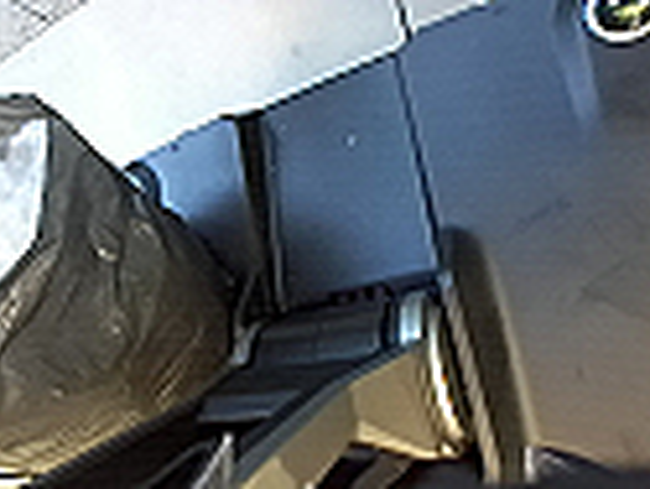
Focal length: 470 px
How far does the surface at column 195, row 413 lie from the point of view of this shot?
Roughly 299 mm from the viewpoint.
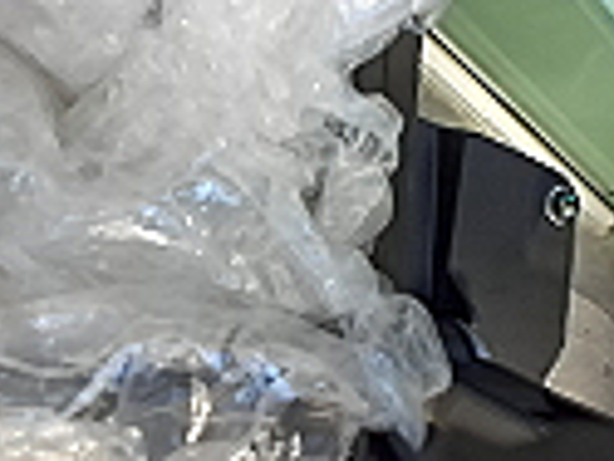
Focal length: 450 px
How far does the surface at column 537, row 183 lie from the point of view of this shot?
Roughly 612 mm from the viewpoint.
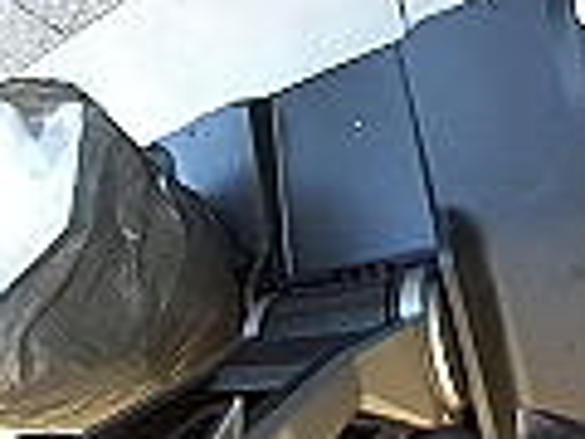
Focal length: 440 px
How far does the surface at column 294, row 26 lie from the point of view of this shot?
Roughly 767 mm from the viewpoint.
